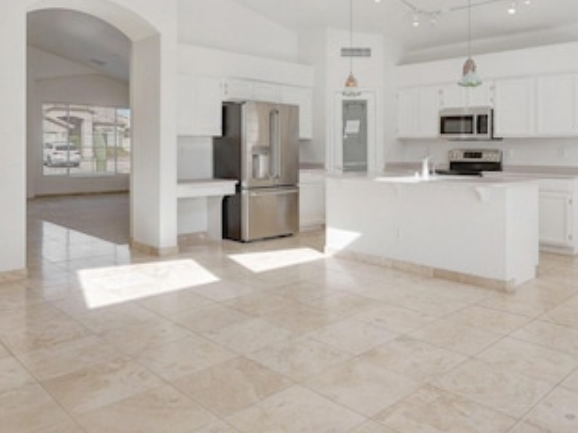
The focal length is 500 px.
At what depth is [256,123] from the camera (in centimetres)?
675

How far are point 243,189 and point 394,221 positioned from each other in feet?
7.69

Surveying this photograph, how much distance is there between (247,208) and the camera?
6.77 m

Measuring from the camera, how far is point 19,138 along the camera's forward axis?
4.82 metres

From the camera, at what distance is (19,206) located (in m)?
4.90

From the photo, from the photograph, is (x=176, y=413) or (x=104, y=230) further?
(x=104, y=230)

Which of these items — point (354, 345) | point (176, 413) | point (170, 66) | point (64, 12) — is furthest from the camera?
point (64, 12)

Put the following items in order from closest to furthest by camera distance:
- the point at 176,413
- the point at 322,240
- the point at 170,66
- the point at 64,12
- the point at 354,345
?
1. the point at 176,413
2. the point at 354,345
3. the point at 170,66
4. the point at 322,240
5. the point at 64,12

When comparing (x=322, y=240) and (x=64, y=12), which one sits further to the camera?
(x=64, y=12)

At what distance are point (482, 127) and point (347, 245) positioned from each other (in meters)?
2.74

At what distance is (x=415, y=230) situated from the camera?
502 centimetres

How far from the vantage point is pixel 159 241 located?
595 centimetres

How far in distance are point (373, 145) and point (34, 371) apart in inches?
236

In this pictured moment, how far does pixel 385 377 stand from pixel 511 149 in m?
5.15

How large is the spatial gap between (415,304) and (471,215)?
1.07 meters

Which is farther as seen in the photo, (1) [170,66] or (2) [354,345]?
(1) [170,66]

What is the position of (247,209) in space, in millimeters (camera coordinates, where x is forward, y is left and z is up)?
(6770, 538, 125)

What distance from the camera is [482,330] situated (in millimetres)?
3540

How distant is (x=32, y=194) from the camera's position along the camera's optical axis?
40.5 ft

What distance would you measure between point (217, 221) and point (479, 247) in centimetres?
386

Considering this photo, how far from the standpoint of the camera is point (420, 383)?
2.79m

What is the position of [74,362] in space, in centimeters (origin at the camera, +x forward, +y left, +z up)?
(314, 126, -84)

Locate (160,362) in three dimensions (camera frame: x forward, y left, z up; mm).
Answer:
(3113, 744, -837)
